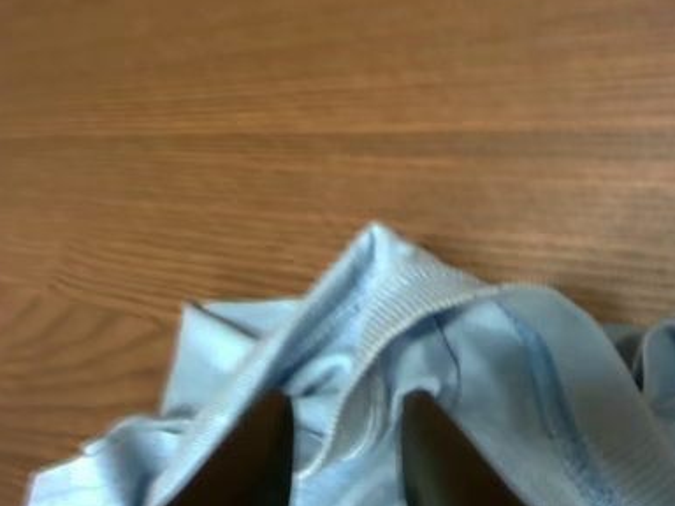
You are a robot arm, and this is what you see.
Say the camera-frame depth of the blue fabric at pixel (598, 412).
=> Along the camera's viewing axis, the blue fabric is 0.122 meters out.
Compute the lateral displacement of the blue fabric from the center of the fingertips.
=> The lateral move that lines the hand up with the blue fabric is 0.055 meters to the right.
